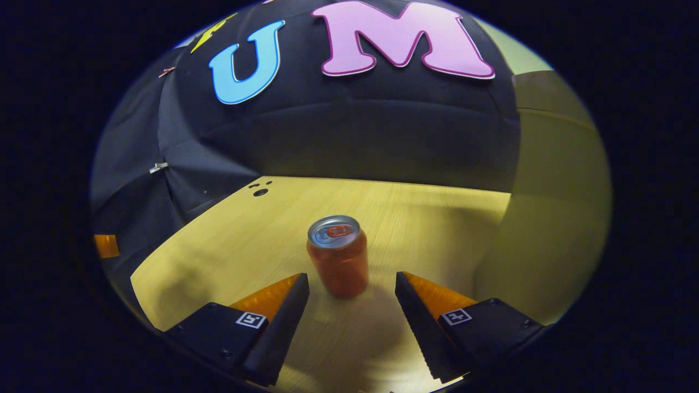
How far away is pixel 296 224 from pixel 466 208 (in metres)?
0.39

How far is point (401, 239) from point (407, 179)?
230mm

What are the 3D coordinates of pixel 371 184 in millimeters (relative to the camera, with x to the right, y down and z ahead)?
(63, -41, 511)

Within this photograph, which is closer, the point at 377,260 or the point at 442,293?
the point at 442,293

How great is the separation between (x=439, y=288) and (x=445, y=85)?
36.8cm

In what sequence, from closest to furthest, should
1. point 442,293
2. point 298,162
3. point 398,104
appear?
point 442,293 → point 398,104 → point 298,162

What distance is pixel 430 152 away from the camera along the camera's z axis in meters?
0.37

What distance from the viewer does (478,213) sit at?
12.64 inches

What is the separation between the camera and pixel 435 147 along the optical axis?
1.169 feet

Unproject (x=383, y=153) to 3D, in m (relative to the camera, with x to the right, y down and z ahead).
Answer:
(0.084, -0.122, 0.423)

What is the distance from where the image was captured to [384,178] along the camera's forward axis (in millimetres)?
492

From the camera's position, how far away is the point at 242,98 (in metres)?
0.37

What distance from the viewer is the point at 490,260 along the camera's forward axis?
207mm

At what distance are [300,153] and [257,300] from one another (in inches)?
19.42

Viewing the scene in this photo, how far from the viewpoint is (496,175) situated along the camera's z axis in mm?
332

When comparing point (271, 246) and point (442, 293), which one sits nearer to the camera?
point (442, 293)

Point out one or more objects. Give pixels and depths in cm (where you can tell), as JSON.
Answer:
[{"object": "garbage bin", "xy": [546, 218]}, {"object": "desktop", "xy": [229, 246], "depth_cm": 32.0}]

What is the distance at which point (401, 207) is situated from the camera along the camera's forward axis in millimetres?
390
